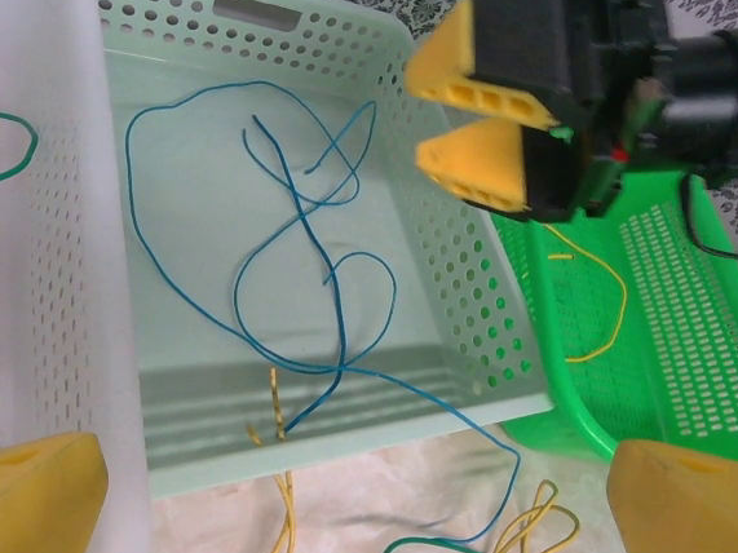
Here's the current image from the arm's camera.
[request] Identify the one closer to the camera: the surface at (x=304, y=455) or the surface at (x=347, y=310).
[reply] the surface at (x=304, y=455)
[request] Camera-to-pale green basket at (x=336, y=40) range? (Unit: m)
[reply] 0.422 m
[request] The bright green basket at (x=711, y=350) or the surface at (x=538, y=160): which one is farther away from the camera?
[reply] the bright green basket at (x=711, y=350)
[request] hey which is further back, the surface at (x=522, y=314) or the surface at (x=658, y=495)
[reply] the surface at (x=522, y=314)
[request] Which one's nearer, the white basket at (x=26, y=286) or the surface at (x=592, y=163)?
[reply] the surface at (x=592, y=163)
[request] Tell me the distance from the viewpoint to the surface at (x=101, y=340). (Unit: m)
[reply] 0.176 m
